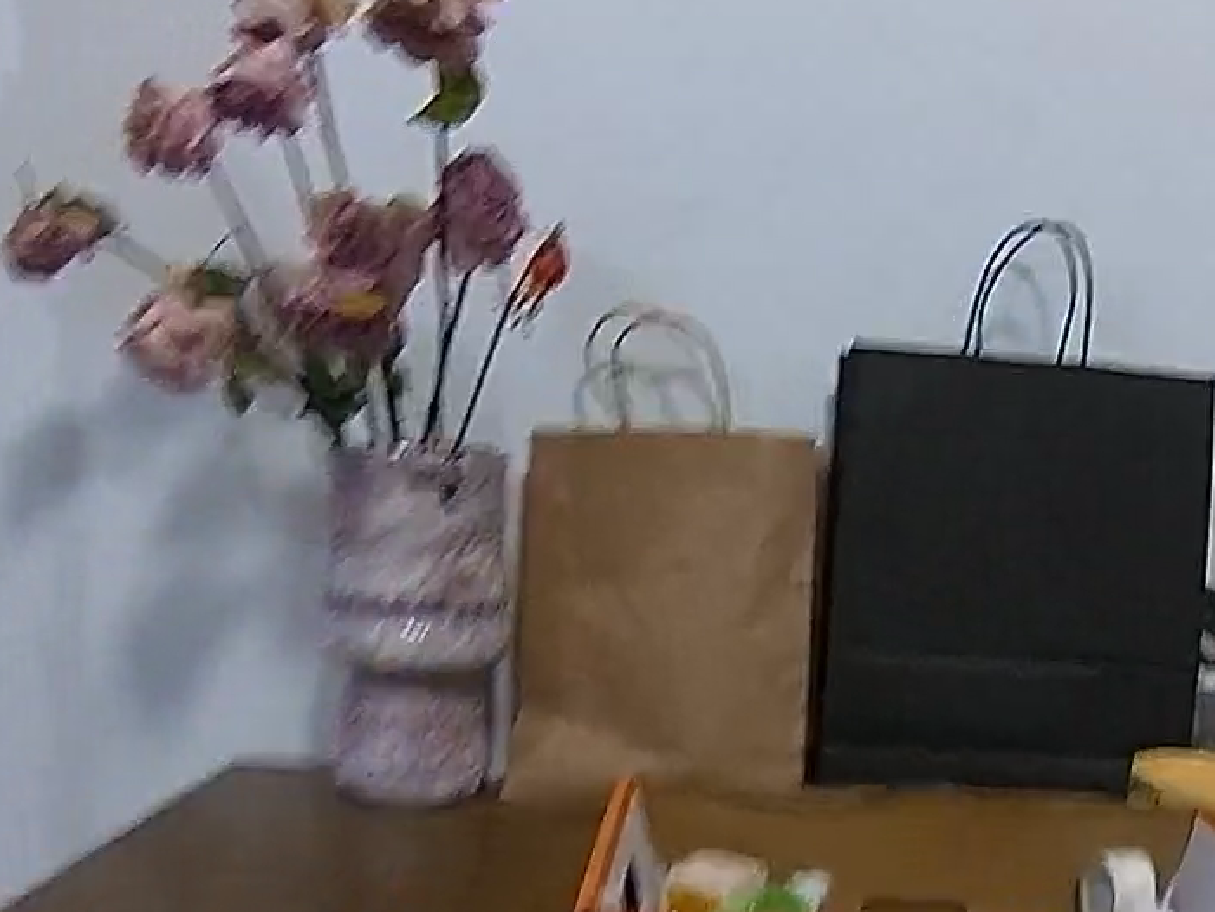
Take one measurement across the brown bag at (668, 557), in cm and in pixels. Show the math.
Actual span ≈ 20.7 cm
Edges: (522, 549), (813, 566)
Apparent span = √((813 - 522)² + (566 - 549)²) = 291 px
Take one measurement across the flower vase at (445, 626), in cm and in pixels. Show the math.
Actual span ≈ 12.3 cm
Edges: (330, 626), (510, 626)
Apparent span = 510 - 330 = 180 px
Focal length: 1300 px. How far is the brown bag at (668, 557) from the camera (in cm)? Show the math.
Distance from the camera = focal length · actual span / apparent span = 1300 · 20.7 / 291 = 92.5 cm
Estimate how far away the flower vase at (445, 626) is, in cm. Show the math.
Distance from the camera = focal length · actual span / apparent span = 1300 · 12.3 / 180 = 88.8 cm
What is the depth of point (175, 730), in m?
1.00
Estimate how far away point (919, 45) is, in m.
0.89
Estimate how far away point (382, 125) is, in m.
0.92
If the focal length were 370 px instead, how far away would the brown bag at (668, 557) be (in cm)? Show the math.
Distance from the camera = focal length · actual span / apparent span = 370 · 20.7 / 291 = 26.3 cm
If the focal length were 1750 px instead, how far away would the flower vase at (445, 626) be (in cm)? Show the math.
Distance from the camera = focal length · actual span / apparent span = 1750 · 12.3 / 180 = 119.6 cm
